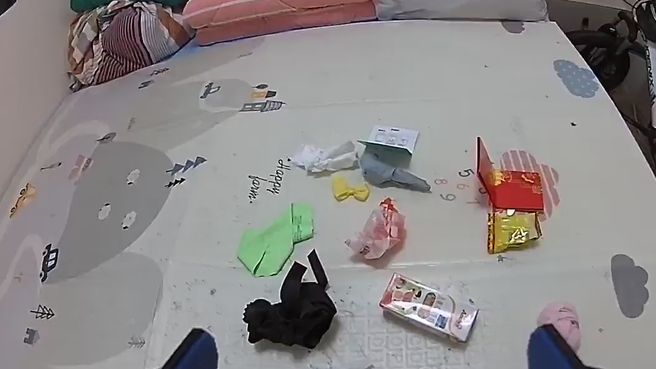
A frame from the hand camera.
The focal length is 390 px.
> in this photo, which way does the crumpled pink wrapper have to slide to end up at the yellow snack packet: right or left?
right
> relative to the crumpled pink wrapper, is the flattened milk carton @ x=427, y=308 down or up in the photo
down
> Toward the red box @ x=514, y=187, does the black garment @ x=294, y=310 need to move up or down in the image?
up
> To bring the black garment @ x=294, y=310 to the red box @ x=514, y=187, should the robot move it toward the left or the right side of the image?
right
